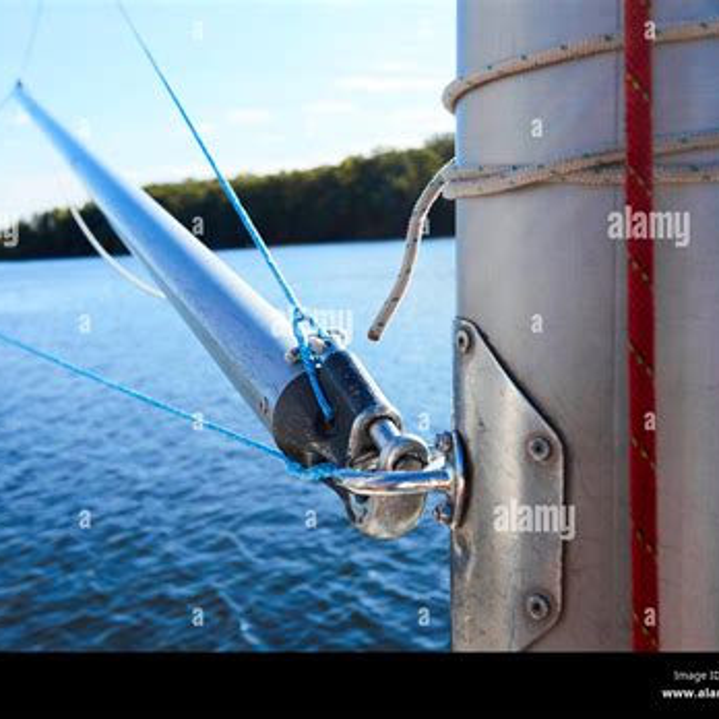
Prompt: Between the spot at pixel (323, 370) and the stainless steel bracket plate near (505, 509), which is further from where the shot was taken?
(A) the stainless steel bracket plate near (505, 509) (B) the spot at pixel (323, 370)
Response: B

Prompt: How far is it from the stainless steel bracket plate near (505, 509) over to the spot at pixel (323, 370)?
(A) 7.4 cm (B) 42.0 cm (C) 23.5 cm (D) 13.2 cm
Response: D

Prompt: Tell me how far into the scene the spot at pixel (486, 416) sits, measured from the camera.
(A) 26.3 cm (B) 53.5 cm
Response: B

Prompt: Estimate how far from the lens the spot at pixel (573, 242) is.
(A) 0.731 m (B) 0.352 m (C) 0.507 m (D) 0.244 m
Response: C

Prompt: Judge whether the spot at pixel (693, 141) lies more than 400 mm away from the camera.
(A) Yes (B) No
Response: A

